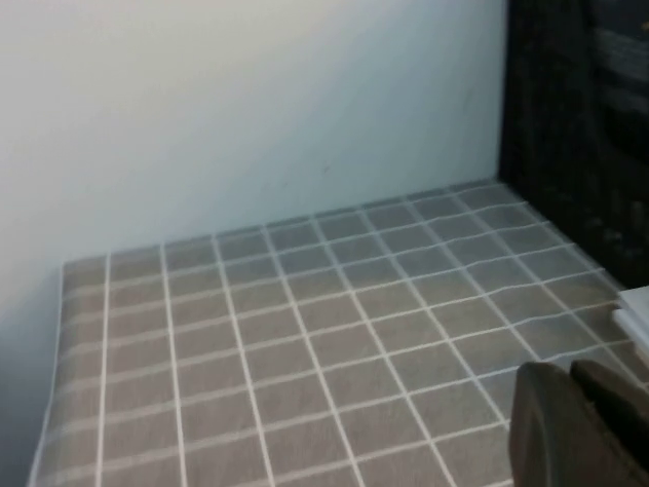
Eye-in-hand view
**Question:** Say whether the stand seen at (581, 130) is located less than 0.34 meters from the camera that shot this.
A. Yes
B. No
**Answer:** B. No

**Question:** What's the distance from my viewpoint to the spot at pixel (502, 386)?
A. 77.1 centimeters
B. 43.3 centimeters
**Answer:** B. 43.3 centimeters

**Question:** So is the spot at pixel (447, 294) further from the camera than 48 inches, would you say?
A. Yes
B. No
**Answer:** B. No

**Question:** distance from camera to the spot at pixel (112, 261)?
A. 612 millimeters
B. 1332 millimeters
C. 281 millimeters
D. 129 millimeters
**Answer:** A. 612 millimeters

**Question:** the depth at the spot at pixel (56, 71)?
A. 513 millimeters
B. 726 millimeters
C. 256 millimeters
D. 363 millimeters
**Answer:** A. 513 millimeters

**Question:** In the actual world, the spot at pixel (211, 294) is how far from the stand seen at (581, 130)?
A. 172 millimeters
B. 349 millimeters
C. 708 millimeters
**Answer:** B. 349 millimeters

